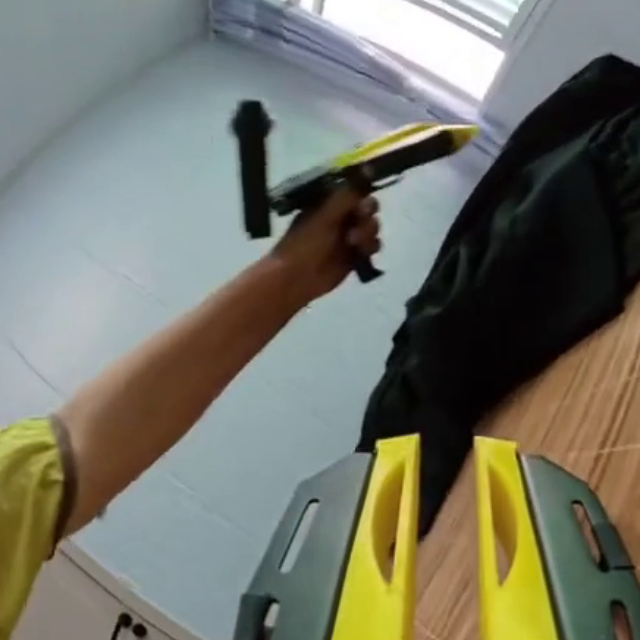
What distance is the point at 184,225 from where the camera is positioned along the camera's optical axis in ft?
6.391

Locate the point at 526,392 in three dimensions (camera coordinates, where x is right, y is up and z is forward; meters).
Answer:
(0.190, -0.061, 0.342)

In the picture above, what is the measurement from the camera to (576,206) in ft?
1.036

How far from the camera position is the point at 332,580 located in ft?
0.221

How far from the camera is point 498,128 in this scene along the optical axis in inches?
74.37

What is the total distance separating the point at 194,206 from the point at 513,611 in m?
2.136

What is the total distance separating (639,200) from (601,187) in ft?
0.129

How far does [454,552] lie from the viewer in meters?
0.258

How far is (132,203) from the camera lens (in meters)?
2.015

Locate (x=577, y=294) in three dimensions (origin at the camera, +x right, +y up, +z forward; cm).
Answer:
(21.2, 3.4, 30.6)

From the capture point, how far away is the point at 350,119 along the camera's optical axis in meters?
2.288

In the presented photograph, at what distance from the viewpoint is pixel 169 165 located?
83.64 inches

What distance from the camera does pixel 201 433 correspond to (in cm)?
150.6

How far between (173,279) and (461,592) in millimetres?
1809

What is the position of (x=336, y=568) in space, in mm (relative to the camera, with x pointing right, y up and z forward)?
(1, -47, 70)
